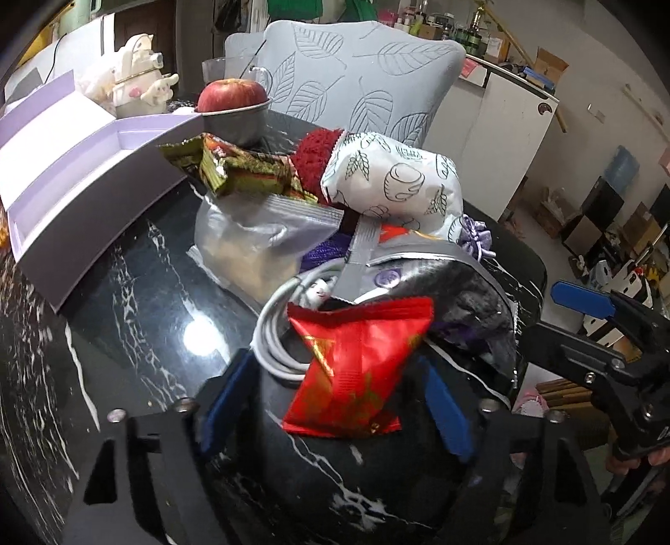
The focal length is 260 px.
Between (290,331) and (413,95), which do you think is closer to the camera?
(290,331)

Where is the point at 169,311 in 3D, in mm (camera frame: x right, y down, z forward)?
(-97, 16, 129)

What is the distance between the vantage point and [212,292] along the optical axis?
14.1cm

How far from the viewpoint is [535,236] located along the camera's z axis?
1.54 meters

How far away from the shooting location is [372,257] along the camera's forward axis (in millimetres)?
118

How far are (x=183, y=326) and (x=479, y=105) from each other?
153.1cm

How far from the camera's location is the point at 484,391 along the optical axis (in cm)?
12.1

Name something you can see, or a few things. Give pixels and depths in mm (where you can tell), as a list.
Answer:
- leaf-print white bag [398,180]: 120 mm
- apple [231,95]: 190 mm
- coiled white cable [273,332]
- lavender box [84,168]
- black marble table [138,294]: 132 mm
- metal bowl [237,124]: 214 mm

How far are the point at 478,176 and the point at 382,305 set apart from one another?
1540 millimetres

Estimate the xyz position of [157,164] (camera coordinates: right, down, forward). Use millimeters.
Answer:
(-156, -106, 170)

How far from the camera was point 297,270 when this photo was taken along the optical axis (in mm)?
134

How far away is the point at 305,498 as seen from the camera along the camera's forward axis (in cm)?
8.3

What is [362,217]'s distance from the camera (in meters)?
0.14

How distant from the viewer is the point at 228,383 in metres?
0.08

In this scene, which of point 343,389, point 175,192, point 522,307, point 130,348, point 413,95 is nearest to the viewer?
point 343,389

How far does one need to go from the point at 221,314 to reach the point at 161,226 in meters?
0.10

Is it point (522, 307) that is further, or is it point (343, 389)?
point (522, 307)

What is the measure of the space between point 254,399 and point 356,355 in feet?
0.20
